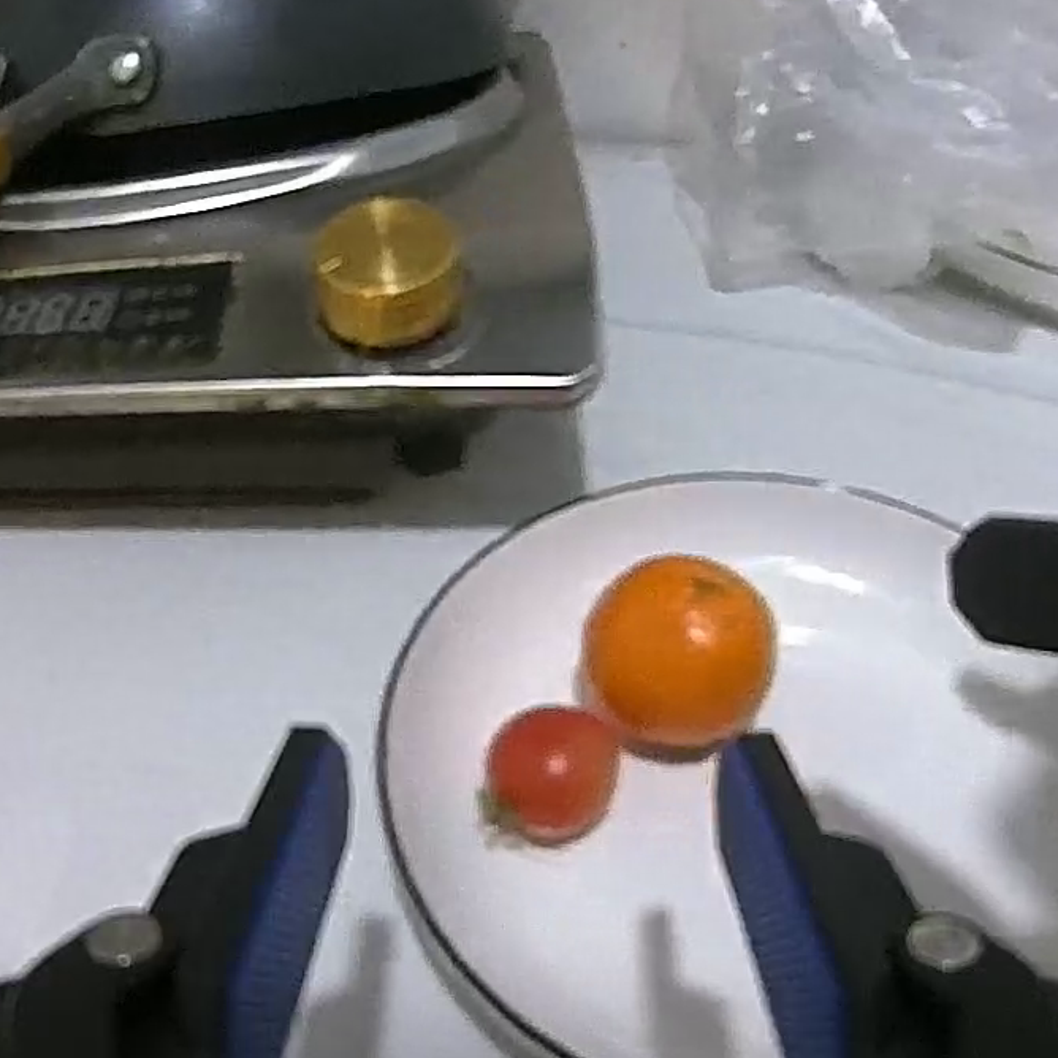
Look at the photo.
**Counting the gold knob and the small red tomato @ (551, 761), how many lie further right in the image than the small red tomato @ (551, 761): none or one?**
None.

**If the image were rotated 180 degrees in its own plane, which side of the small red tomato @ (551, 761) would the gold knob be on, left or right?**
Right.

